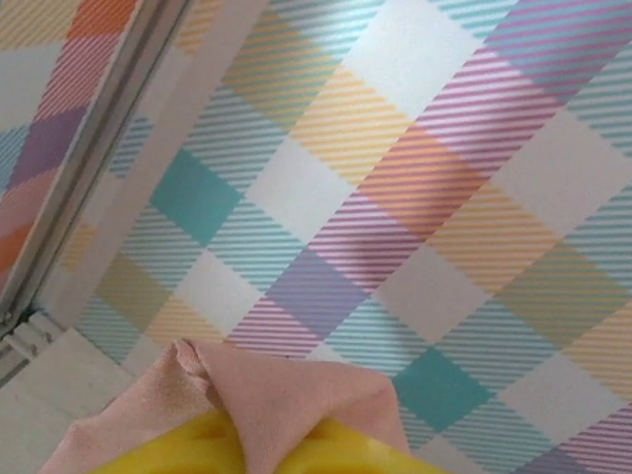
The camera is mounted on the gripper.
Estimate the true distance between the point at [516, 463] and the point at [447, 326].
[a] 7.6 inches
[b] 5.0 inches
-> a
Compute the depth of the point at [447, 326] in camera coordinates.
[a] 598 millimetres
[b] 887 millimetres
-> a
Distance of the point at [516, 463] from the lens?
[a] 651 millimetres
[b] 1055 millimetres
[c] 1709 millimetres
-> a
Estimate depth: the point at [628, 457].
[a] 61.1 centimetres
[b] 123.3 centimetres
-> a
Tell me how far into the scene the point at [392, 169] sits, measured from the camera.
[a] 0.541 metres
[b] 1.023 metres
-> a
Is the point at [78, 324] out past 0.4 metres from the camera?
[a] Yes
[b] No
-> a
